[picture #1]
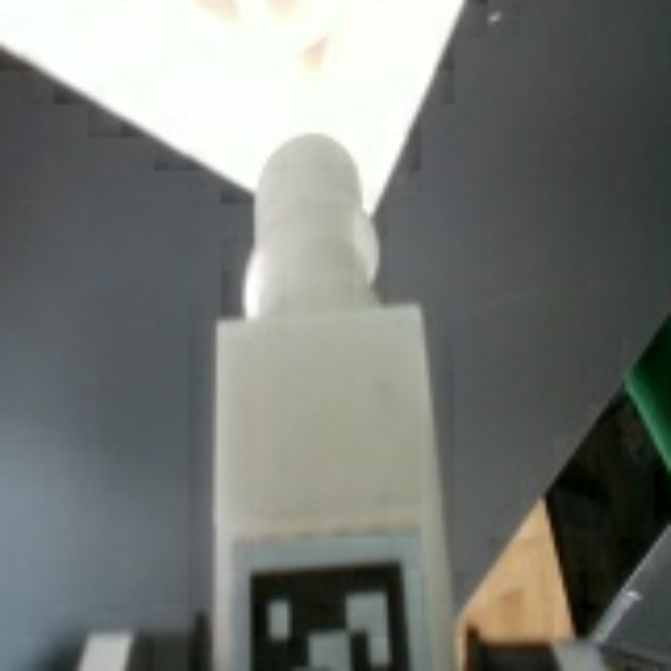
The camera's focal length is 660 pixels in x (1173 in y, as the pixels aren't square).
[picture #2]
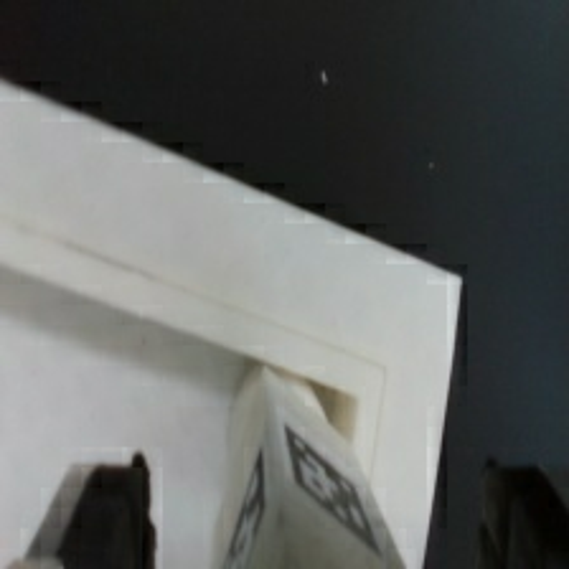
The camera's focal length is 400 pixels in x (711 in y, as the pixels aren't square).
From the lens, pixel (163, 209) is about 0.111 m away.
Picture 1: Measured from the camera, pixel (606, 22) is 0.226 m away.
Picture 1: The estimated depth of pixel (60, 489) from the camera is 0.291 m.
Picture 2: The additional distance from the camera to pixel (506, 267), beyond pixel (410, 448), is 0.032 m.
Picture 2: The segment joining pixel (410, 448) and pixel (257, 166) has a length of 0.072 m.
